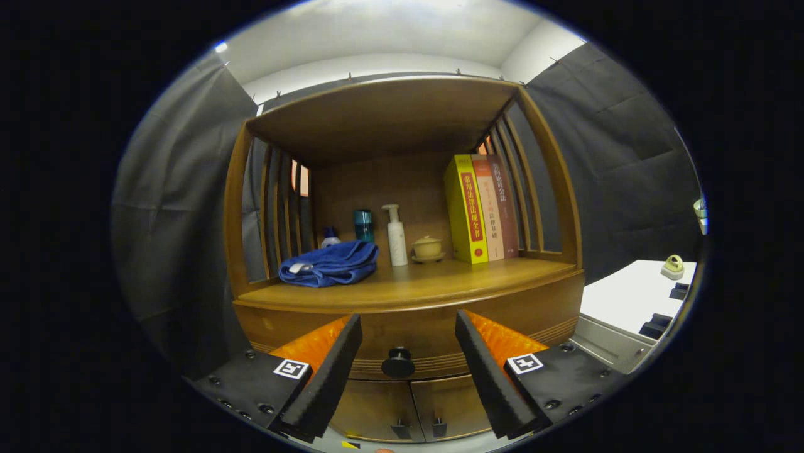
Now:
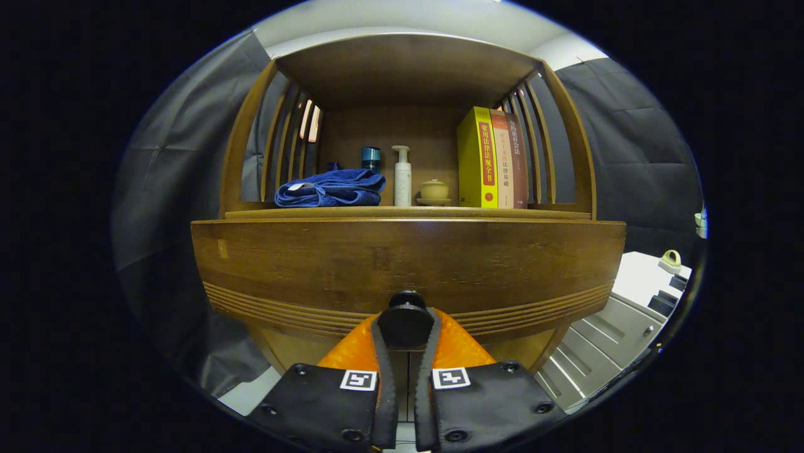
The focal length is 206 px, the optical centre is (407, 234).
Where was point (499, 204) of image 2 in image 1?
[490, 257]
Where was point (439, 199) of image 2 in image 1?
[432, 257]
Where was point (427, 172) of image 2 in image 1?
[419, 226]
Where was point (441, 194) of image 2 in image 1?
[433, 252]
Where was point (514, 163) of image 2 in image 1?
[500, 212]
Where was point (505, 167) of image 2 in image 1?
[492, 218]
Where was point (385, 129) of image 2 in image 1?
[372, 185]
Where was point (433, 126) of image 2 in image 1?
[419, 175]
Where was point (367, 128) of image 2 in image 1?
[355, 185]
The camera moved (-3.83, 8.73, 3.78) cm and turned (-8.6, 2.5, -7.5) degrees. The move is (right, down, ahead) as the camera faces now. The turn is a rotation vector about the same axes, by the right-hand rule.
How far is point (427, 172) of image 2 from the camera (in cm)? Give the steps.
In image 1: (419, 226)
Lens distortion: too large to triangulate
Estimated depth ~ 59.7 cm
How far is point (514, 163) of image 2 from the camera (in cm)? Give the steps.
In image 1: (500, 212)
Lens distortion: too large to triangulate
Estimated depth ~ 40.0 cm
